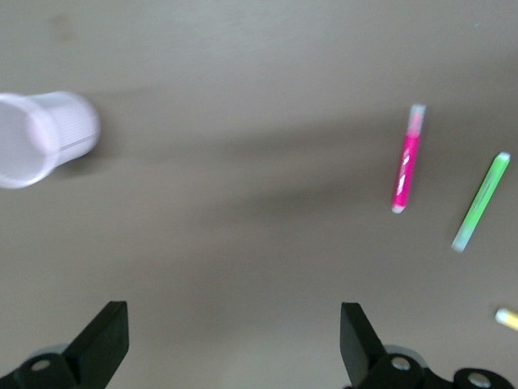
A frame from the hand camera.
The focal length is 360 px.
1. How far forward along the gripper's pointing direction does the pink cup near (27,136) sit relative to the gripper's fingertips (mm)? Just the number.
268
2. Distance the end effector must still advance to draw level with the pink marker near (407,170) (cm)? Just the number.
27.6
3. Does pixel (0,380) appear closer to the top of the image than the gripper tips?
no
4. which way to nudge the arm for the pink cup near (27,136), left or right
left
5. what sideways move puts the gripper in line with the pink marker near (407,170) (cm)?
19.0 right
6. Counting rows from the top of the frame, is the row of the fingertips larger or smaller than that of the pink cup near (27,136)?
larger
